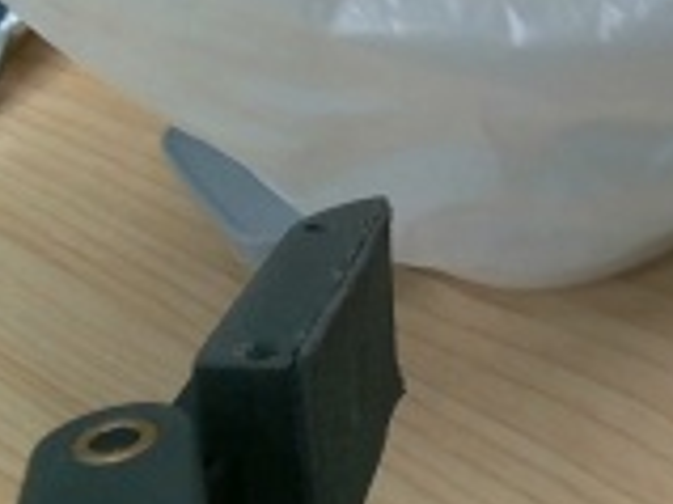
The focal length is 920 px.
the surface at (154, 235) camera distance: 0.275 m.
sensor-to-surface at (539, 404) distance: 0.192 m.
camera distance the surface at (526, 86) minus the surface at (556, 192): -0.028 m.
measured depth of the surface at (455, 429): 0.196 m.
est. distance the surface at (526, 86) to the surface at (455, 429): 0.094 m.
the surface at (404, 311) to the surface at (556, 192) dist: 0.079 m.
